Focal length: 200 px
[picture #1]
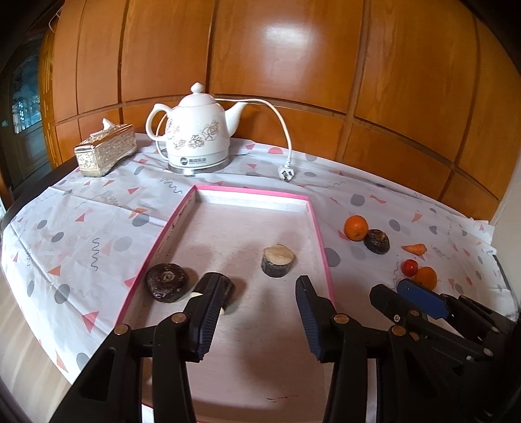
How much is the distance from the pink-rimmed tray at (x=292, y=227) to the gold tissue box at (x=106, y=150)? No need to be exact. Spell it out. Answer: forty-nine centimetres
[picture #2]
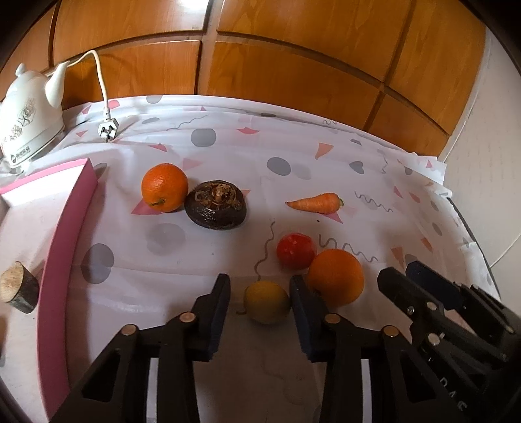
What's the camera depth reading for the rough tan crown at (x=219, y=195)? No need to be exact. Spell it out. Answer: fourteen centimetres
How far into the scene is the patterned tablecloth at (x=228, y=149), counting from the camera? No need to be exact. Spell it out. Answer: twenty-three centimetres
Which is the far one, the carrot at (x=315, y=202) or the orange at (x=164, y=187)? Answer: the carrot
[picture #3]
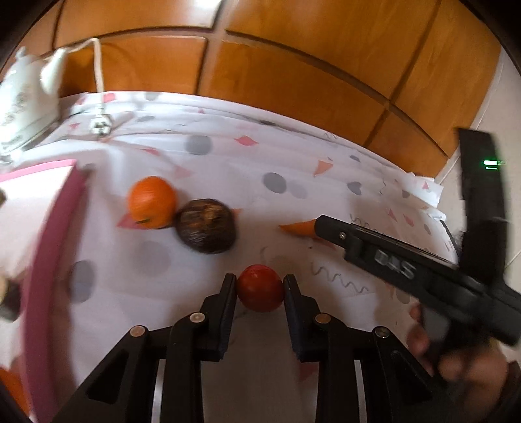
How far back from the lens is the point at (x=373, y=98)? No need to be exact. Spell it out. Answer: thirty-one centimetres
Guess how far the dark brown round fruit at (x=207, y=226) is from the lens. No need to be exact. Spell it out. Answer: thirteen centimetres
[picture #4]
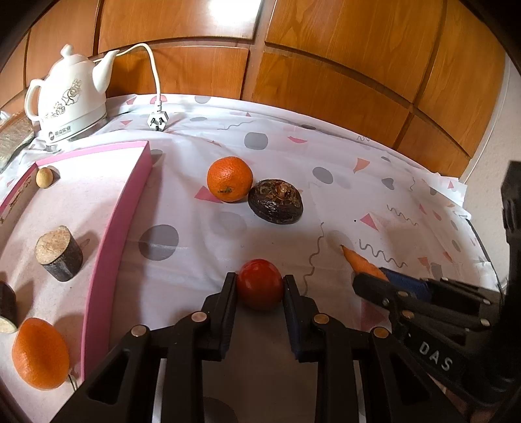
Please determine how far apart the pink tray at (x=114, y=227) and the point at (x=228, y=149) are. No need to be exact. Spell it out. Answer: seventeen centimetres
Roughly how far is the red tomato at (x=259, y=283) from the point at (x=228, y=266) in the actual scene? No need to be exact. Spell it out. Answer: three centimetres
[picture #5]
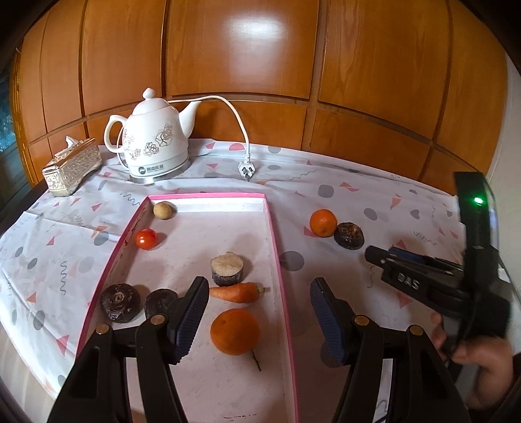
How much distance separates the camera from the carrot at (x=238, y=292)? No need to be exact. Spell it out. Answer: eighteen centimetres
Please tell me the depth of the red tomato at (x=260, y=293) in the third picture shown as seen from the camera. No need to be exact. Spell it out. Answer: ten centimetres
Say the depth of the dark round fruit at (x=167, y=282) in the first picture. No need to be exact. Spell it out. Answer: seventeen centimetres
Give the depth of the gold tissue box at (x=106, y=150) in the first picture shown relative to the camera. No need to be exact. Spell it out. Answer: thirty-seven centimetres
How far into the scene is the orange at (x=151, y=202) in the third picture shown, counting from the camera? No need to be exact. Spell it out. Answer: twelve centimetres
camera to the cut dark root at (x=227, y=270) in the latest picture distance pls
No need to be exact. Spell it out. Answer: nineteen centimetres
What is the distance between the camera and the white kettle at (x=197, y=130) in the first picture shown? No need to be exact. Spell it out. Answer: thirty-five centimetres
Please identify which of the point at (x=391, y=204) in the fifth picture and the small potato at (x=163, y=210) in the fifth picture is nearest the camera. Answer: the small potato at (x=163, y=210) in the fifth picture
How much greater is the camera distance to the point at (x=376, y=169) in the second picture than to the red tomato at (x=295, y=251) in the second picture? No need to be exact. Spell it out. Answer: fifteen centimetres
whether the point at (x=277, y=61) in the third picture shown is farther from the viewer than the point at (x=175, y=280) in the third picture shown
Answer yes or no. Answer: yes
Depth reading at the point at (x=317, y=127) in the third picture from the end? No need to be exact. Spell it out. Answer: thirty-five centimetres
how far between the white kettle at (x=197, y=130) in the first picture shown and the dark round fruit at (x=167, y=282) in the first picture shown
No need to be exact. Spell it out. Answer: thirty centimetres
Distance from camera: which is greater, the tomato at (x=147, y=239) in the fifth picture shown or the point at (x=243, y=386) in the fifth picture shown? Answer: the tomato at (x=147, y=239) in the fifth picture shown
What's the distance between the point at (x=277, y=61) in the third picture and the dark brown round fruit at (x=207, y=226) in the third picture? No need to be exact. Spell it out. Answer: thirty-two centimetres
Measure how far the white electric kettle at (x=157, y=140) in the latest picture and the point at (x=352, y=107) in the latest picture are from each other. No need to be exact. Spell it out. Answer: forty-four centimetres
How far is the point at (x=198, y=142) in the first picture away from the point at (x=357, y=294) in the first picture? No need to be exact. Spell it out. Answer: thirty-seven centimetres
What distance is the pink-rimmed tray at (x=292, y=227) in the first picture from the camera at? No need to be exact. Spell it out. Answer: twenty-nine centimetres
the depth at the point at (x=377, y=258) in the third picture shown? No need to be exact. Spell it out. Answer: eight centimetres
